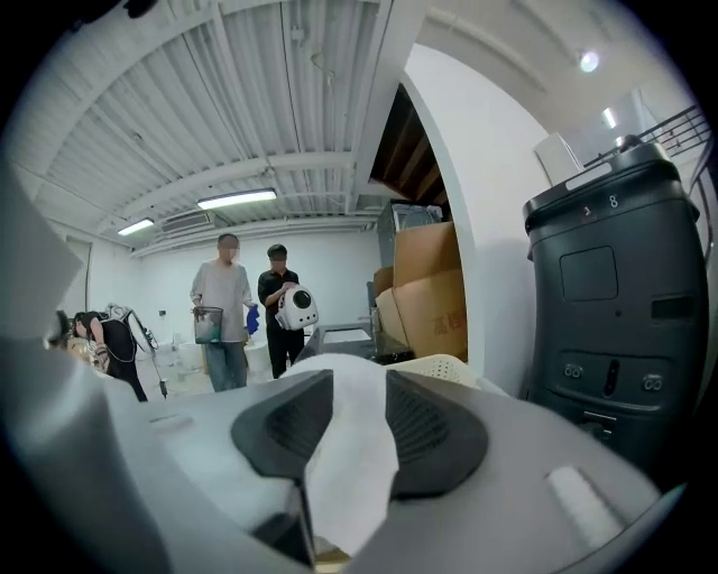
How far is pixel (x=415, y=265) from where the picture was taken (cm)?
73.0 cm
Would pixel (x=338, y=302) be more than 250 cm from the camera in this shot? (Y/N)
Y
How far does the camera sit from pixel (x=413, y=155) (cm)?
166.3 cm
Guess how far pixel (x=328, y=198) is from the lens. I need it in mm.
2875 mm
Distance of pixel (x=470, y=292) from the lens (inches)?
24.1 in
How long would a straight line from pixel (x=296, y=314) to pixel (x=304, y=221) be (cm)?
209.9 cm
